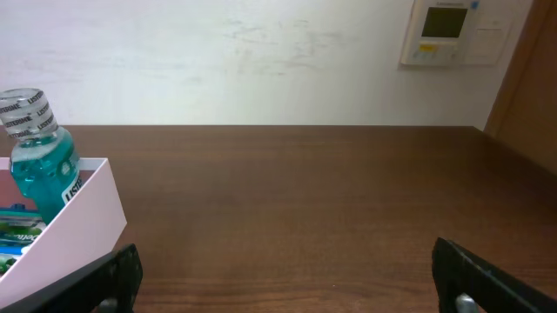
Need the left-right offset of the mouthwash bottle wrt the fingertips. Answer: left 18.6 centimeters
How far must I push the gripper forward so the fingertips line up with the mouthwash bottle? Answer: 13.1 centimeters
